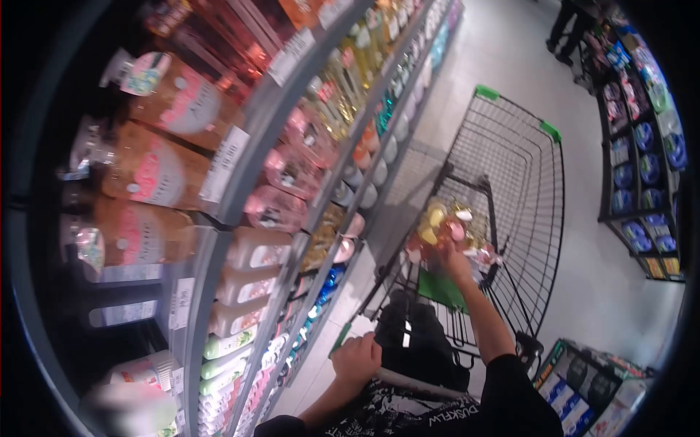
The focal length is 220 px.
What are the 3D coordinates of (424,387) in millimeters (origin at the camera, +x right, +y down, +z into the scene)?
(148, 335, 343)

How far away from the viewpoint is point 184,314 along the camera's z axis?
260 mm

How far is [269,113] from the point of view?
0.878 feet

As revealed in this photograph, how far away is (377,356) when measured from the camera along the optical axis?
1.198ft

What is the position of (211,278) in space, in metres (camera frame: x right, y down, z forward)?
(-0.214, 0.088, 0.289)

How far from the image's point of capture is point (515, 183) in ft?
2.415

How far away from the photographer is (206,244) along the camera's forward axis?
26.4 cm

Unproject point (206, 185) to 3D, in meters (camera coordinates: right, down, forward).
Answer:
(-0.175, -0.043, 0.229)

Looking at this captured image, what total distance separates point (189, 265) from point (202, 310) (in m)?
0.075

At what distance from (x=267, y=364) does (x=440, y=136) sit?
160.9 centimetres

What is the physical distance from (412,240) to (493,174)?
1.504 feet

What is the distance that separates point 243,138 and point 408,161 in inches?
45.88

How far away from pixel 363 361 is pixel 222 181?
0.361 meters

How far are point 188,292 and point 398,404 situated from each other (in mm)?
392

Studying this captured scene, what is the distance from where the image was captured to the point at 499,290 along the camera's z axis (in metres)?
0.680

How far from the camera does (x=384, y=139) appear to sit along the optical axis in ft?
2.995

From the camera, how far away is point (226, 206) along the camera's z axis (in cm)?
26.5

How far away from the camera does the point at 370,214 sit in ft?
3.902
